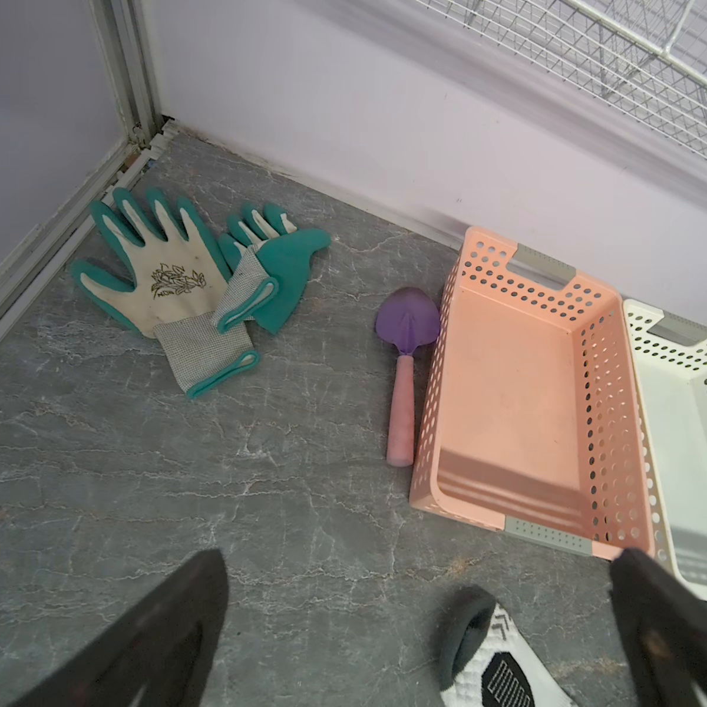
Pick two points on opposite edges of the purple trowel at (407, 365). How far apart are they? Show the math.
Real size ≈ 19.5 cm
Edges: (407, 287), (407, 465)
Apparent size = 465 - 287 = 178 px
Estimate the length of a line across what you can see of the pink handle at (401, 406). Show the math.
Real size ≈ 10.4 cm
Edges: (400, 466), (402, 355)
Apparent size = sqrt((402 - 400)^2 + (466 - 355)^2) = 111 px
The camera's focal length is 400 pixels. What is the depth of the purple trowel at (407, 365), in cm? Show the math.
Depth = focal length * real size / apparent size = 400 * 19.5 / 178 = 43.8 cm
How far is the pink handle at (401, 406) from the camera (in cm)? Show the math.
Depth = focal length * real size / apparent size = 400 * 10.4 / 111 = 37.5 cm
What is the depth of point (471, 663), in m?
0.31
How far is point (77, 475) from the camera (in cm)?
30.3
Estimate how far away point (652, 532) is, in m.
0.35
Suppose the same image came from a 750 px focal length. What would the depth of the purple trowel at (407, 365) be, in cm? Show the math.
Depth = focal length * real size / apparent size = 750 * 19.5 / 178 = 82.2 cm
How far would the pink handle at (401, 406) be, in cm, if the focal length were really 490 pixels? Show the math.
Depth = focal length * real size / apparent size = 490 * 10.4 / 111 = 45.9 cm
